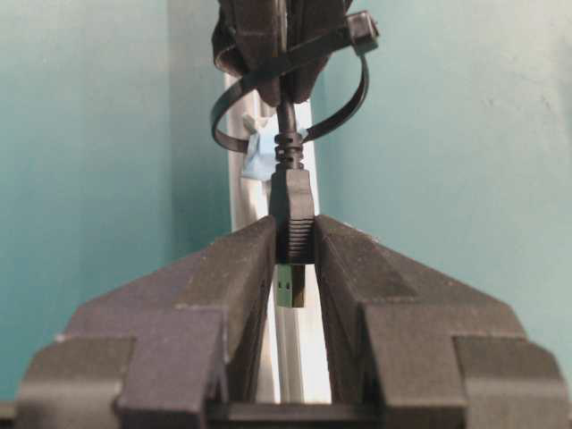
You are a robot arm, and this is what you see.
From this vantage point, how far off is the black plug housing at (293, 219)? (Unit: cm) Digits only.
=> 15.6
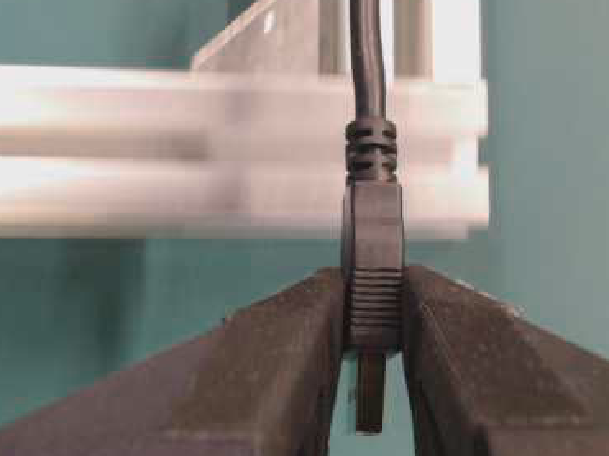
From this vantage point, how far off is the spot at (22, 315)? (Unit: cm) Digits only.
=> 22.6
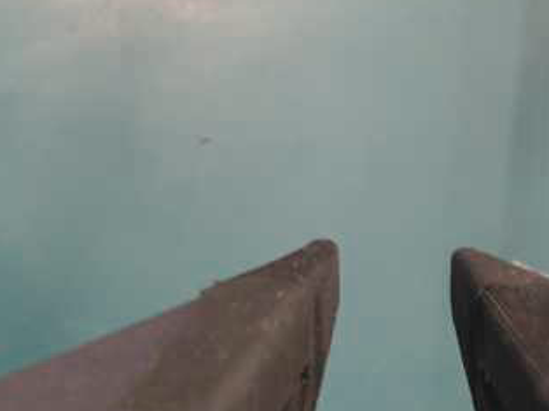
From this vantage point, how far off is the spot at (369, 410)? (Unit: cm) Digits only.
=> 28.8
